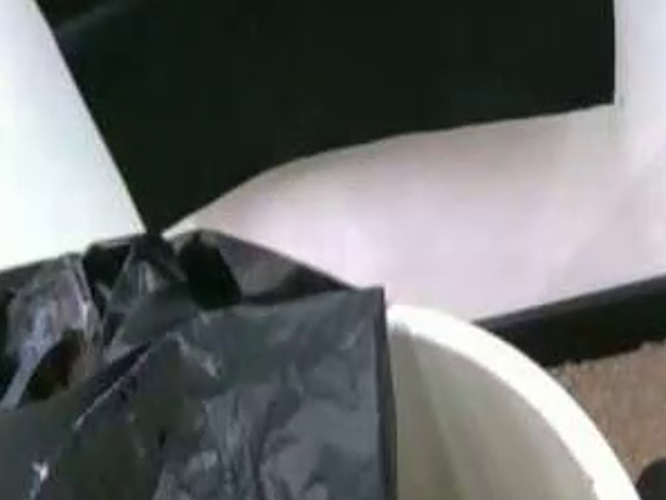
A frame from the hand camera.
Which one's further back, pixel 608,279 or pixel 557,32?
pixel 608,279

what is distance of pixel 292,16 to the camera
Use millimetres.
about 419 millimetres

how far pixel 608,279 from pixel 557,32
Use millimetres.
about 191 millimetres

